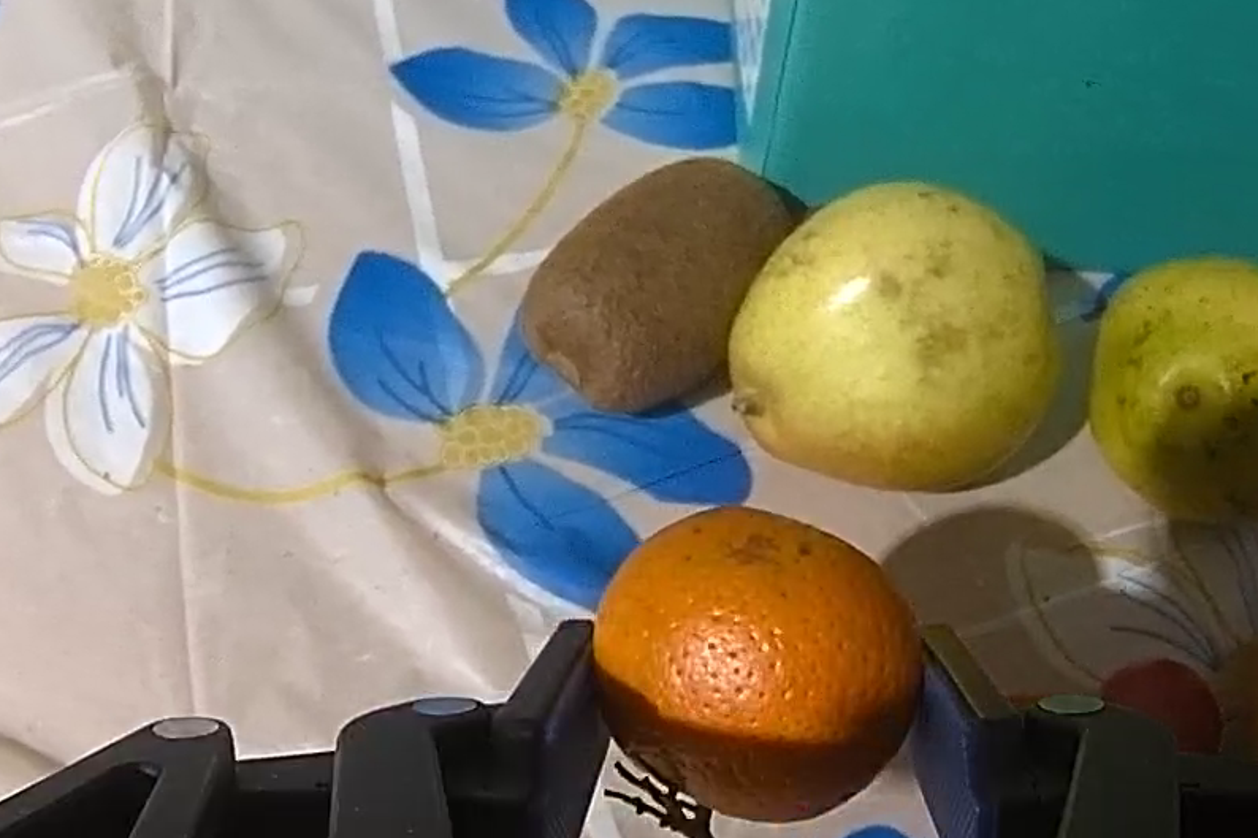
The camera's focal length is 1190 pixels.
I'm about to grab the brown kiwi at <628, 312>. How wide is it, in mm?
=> 39 millimetres
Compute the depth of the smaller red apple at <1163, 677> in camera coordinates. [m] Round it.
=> 0.21 metres
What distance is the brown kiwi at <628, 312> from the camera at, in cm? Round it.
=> 24 centimetres
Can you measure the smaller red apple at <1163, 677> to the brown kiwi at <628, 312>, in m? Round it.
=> 0.13 metres
